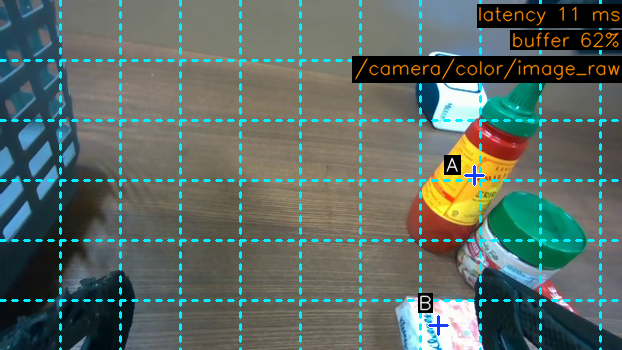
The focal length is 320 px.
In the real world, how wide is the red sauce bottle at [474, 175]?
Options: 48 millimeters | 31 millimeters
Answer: 48 millimeters
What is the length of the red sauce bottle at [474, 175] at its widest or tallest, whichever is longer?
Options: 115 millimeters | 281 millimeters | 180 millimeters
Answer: 180 millimeters
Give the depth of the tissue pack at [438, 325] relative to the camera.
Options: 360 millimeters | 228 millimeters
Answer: 228 millimeters
